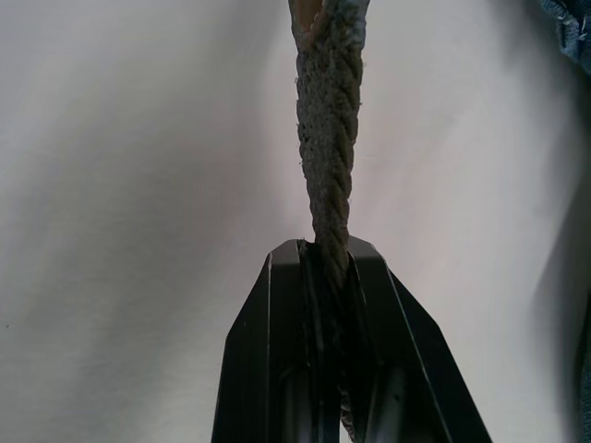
1. What's the distance to the spot at (x=78, y=157) from the camera position (inches)? Return JSON.
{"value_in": 4.9}
2. The spot at (x=176, y=58): more than 9 inches from the lens or not? Return JSON.
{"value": false}
3. Estimate depth: the spot at (x=239, y=47). Report lengths in inches. Return JSON.
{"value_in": 5.2}
